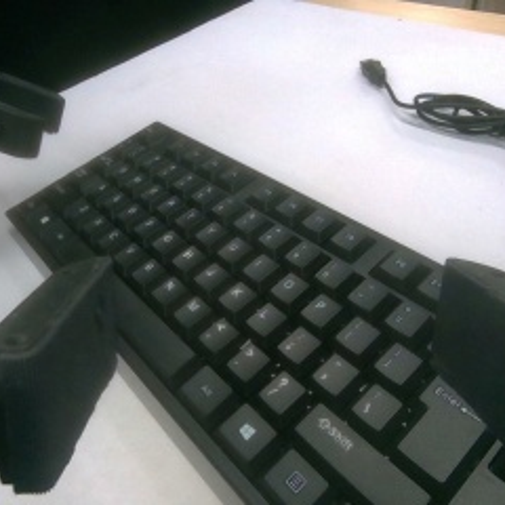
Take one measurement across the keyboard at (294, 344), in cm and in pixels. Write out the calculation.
Physical size ≈ 12.3 cm
Edge pixels: (188, 433), (408, 251)
Apparent size = √((408 − 188)² + (433 − 251)²) = 286 px
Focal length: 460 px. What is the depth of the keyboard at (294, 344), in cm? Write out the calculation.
Depth = focal length × physical size / apparent size = 460 × 12.3 / 286 = 19.8 cm
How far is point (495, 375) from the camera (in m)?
0.083
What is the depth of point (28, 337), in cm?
7.0
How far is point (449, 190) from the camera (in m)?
0.265
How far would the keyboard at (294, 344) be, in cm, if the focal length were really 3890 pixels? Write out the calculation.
Depth = focal length × physical size / apparent size = 3890 × 12.3 / 286 = 167.3 cm
